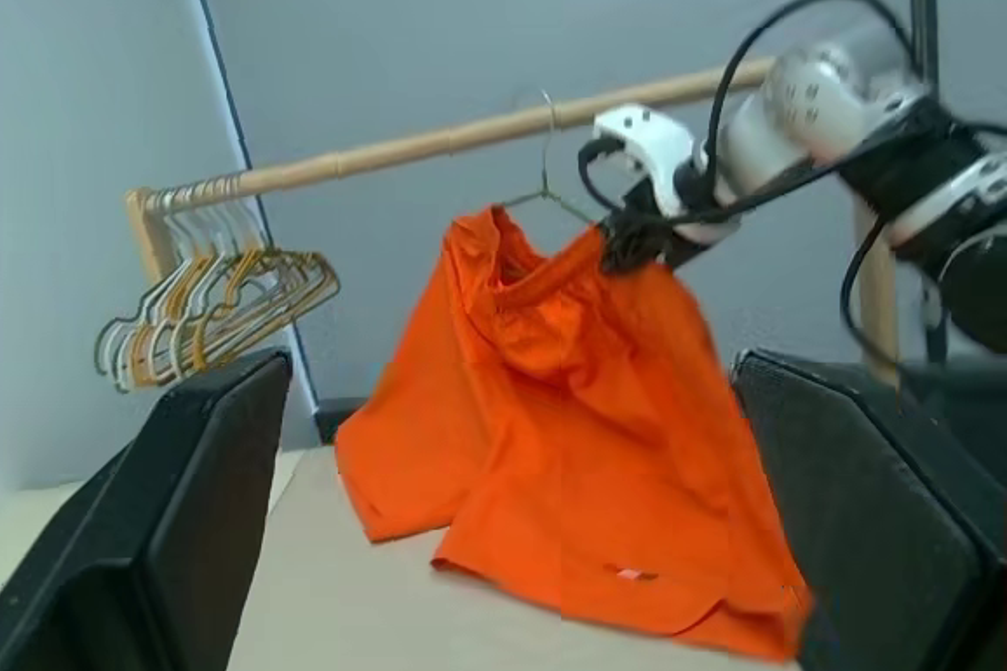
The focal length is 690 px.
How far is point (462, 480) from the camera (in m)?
0.595
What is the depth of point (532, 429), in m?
0.602
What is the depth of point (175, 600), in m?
0.065
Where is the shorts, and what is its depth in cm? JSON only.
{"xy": [563, 422], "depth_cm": 59.5}
